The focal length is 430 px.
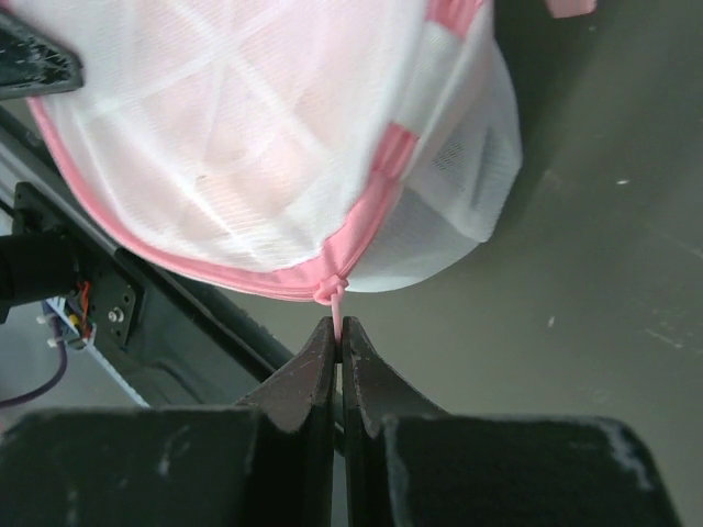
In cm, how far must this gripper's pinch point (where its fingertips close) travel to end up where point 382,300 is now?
11.2

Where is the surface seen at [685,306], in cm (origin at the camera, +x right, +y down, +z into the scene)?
(14.5, 1.7, 18.5)

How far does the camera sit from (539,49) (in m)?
0.192

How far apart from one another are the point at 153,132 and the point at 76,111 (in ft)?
0.134

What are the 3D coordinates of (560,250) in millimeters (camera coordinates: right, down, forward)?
(100, -8, 205)

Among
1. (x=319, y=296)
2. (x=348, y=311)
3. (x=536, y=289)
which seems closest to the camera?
(x=319, y=296)

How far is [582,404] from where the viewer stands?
21.4 cm

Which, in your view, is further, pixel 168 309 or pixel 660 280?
pixel 168 309

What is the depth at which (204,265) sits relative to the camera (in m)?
0.145

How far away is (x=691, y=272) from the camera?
0.595 ft

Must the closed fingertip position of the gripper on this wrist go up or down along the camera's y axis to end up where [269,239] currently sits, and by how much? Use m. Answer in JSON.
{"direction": "up", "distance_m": 0.028}

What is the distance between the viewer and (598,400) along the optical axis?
0.210m

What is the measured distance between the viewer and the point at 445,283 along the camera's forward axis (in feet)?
0.779

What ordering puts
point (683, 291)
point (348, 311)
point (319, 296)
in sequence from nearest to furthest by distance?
point (319, 296)
point (683, 291)
point (348, 311)

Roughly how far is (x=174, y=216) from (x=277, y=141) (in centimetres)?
4.8

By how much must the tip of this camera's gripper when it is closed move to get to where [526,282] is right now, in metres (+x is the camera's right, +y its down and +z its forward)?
(0.092, -0.012, 0.067)

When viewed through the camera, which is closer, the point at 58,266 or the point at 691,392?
the point at 691,392

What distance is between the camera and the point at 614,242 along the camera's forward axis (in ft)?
0.633

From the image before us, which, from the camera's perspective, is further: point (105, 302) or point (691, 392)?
point (105, 302)

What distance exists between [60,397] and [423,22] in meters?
0.571

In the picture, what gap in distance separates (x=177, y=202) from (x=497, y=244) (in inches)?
6.00

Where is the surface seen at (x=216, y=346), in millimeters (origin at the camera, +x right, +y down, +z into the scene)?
(-107, 63, 342)

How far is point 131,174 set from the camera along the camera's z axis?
0.159 metres

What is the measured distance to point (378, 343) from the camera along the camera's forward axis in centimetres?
26.8

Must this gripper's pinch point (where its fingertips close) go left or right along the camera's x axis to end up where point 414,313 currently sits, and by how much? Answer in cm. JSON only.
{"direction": "right", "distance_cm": 4.1}

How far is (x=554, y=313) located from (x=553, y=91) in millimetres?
105

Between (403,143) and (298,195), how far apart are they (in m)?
0.033
